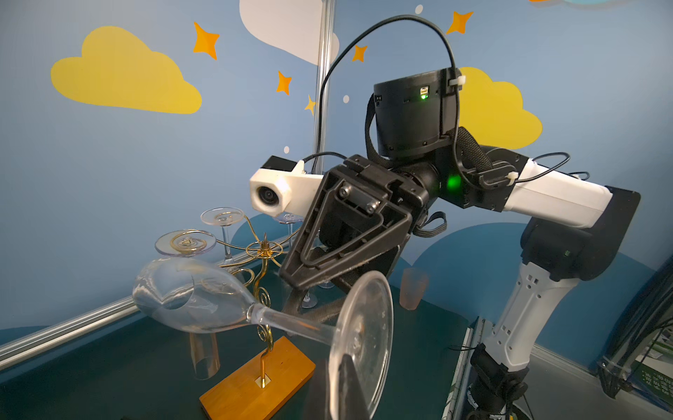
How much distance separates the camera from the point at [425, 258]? 0.825 m.
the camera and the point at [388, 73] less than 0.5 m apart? No.
